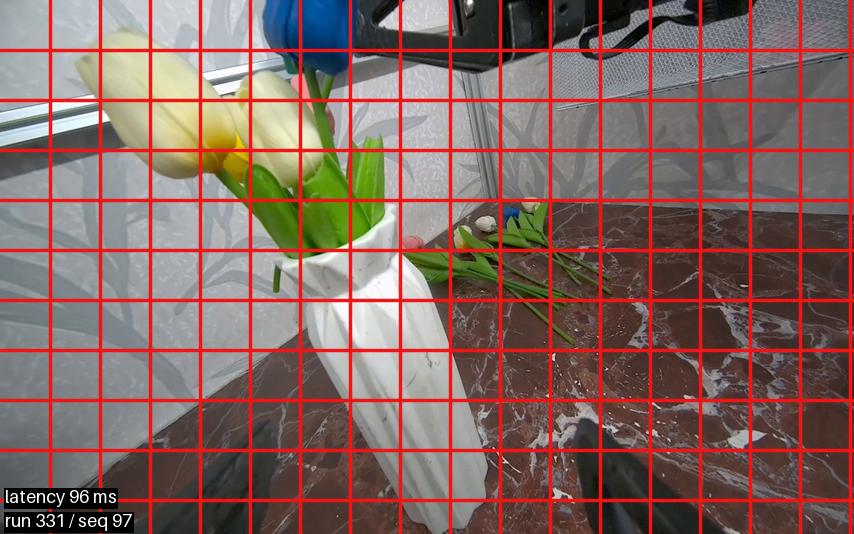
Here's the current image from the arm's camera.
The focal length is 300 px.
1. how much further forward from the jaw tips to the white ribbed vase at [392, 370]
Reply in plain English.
6.9 cm from the fingertips.
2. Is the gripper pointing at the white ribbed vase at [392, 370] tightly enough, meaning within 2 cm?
No
